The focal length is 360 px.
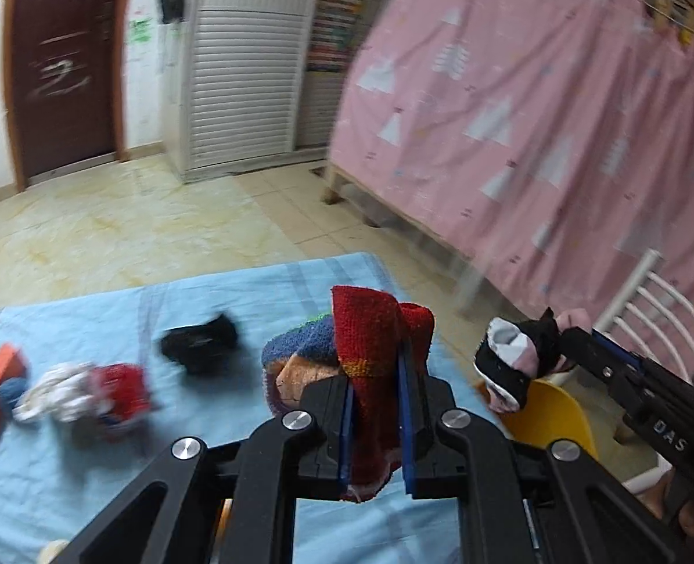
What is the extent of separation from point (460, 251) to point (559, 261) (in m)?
0.411

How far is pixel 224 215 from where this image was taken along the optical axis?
1.771 m

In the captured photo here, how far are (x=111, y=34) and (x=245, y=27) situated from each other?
1.001 m

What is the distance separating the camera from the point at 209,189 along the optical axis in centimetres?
194.6

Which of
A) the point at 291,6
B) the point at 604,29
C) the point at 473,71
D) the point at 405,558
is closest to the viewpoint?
the point at 405,558

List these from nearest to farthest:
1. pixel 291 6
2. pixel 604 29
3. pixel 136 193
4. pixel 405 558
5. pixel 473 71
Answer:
pixel 405 558
pixel 604 29
pixel 473 71
pixel 291 6
pixel 136 193

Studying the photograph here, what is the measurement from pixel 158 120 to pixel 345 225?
5.202ft

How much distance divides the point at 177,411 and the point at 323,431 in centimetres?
22.4

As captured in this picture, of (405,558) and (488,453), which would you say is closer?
(488,453)

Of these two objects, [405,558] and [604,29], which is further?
[604,29]

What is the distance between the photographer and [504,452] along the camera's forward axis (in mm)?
63

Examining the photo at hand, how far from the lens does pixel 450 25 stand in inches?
46.87

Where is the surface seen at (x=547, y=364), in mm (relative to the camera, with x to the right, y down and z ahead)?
(124, 53, 193)

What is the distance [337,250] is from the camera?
5.591ft

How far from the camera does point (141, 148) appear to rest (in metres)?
2.128

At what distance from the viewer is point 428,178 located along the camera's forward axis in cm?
145.7

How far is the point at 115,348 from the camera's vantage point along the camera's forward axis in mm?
272

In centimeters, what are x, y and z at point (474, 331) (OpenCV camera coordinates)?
(53.4, 21.6, 143.3)

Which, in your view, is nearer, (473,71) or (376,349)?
(376,349)

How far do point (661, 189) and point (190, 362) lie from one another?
136.4cm

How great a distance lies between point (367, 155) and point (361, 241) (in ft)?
1.423

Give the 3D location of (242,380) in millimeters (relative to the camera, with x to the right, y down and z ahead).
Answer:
(-88, 82, 282)

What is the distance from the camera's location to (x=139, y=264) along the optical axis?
1393 millimetres
